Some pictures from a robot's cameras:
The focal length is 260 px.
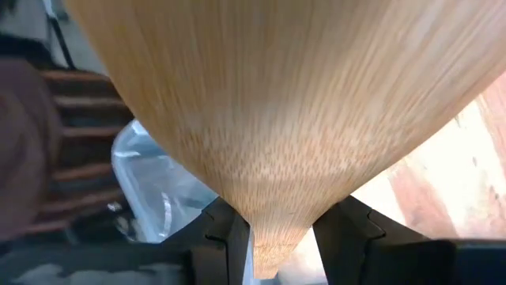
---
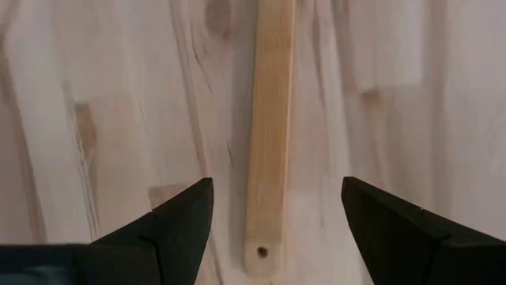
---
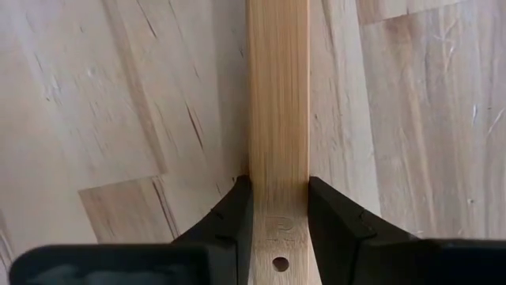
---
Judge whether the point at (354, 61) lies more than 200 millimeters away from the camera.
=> No.
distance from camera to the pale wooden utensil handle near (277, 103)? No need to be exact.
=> The depth is 92 millimeters.
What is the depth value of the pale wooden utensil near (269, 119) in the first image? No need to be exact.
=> Depth: 54 millimeters.
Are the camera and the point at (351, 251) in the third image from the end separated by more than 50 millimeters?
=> Yes.
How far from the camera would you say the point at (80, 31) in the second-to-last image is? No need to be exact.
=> About 176 millimeters.
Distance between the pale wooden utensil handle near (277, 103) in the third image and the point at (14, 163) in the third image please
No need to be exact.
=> Around 119 millimeters, point to point.
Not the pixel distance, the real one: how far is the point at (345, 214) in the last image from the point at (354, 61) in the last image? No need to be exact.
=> About 59 millimeters apart.
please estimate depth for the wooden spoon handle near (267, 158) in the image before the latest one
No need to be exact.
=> 159 millimeters or so.
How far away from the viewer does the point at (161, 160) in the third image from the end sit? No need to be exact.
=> 305 millimeters.
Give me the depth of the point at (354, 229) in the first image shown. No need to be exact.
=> Close to 65 millimeters.
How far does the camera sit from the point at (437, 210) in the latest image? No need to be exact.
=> Depth: 110 millimeters.
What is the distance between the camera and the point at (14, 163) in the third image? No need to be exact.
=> It's 112 millimeters away.
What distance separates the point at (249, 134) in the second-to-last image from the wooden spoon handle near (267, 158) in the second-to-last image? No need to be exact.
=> Around 20 millimeters, point to point.
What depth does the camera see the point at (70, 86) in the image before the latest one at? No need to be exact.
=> Roughly 181 millimeters from the viewpoint.
